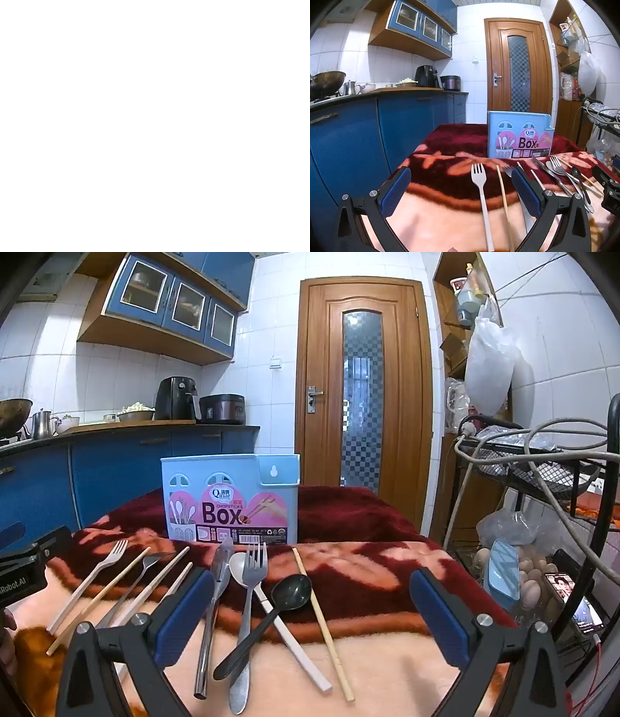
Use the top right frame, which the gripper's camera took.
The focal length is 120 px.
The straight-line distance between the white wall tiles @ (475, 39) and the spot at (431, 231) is 71.8 inches.
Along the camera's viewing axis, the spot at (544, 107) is 47.9 inches out.
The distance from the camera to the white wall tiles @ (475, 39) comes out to 49.5 inches.
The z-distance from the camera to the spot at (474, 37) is 49.1 inches.
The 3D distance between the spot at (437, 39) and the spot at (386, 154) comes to 50.5 inches.
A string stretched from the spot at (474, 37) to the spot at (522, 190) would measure 70.7 inches.
